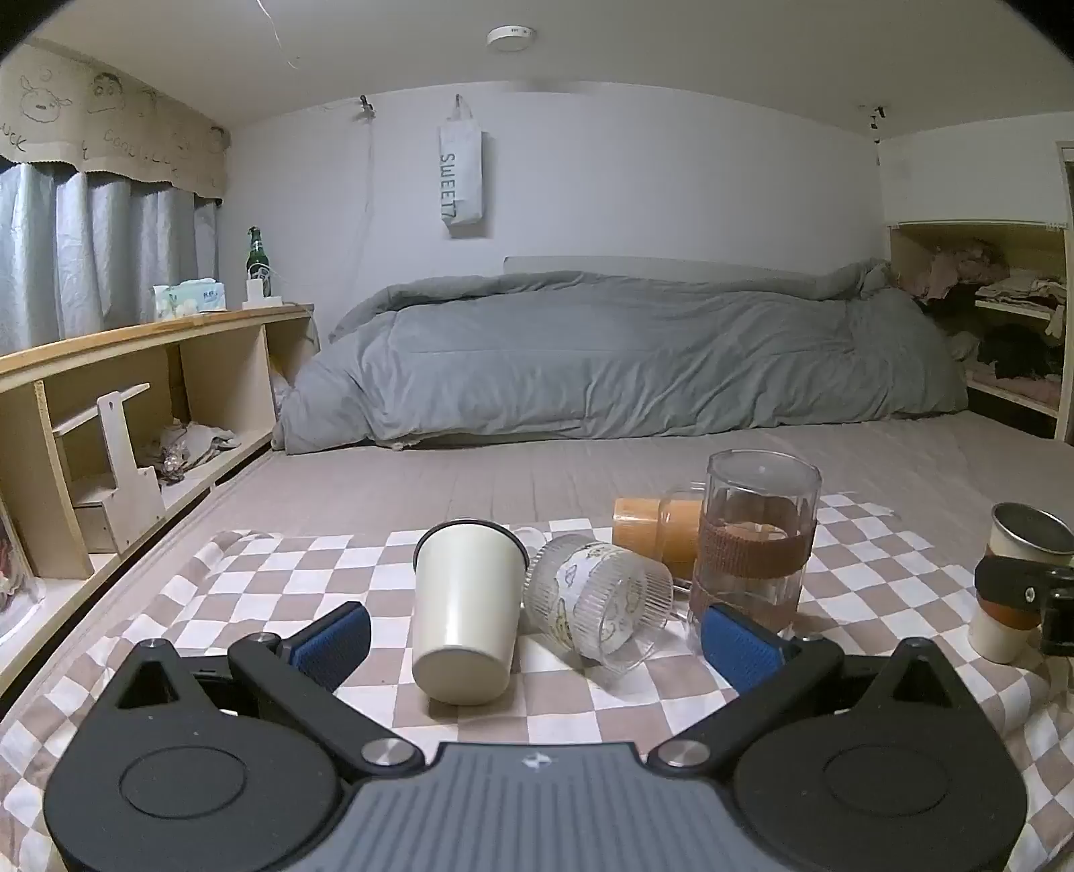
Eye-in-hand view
**I need the width of the cream tumbler located at (471, 567). Reply in plain English.**
I'd put it at 6.7 centimeters.

**Calculate the distance from the grey duvet located at (583, 355) to the checkered cloth located at (878, 585). Reply in plain English.**
Somewhere around 83.4 centimeters.

**Is it the checkered cloth located at (878, 585) or the grey duvet located at (583, 355) that's farther from the camera? Reply in plain English.**
The grey duvet is deeper.

**Estimate how far from the lens the cream tumbler located at (471, 567) is. Reply in plain English.**
It's about 32.0 centimeters away.

